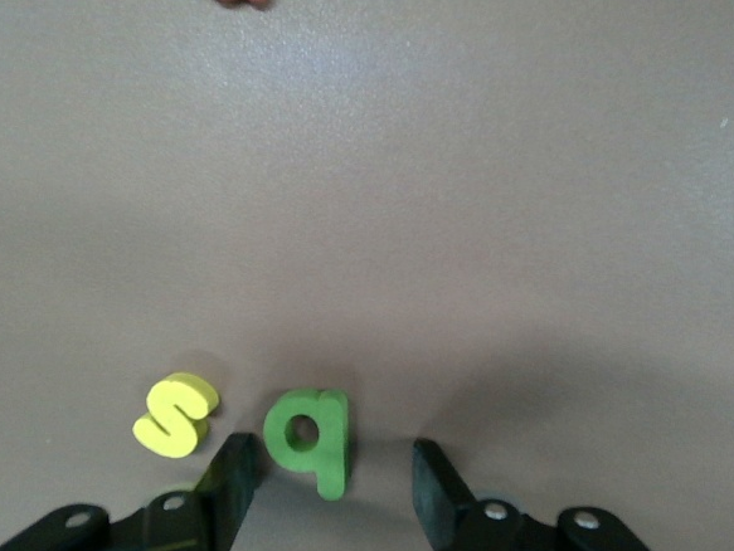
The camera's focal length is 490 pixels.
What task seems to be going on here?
Picking up or arranging toy letters
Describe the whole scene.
Two toy letters, one yellow and one green, lie on a plain greyish surface near the bottom of the view. The two black fingers of a gripper reach in from the bottom edge, and the left one is close to the letters. The rest of the surface is mostly bare, with soft shadows and a bit of glare.
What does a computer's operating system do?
It manages the computer's hardware and lets other programs run on it.
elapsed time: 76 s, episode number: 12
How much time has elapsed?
76 s
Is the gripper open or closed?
The gripper is open, with a wide gap between its two fingers.
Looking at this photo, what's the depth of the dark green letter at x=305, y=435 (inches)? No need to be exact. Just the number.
6
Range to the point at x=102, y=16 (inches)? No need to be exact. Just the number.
6
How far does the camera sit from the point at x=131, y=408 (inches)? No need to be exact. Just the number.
6
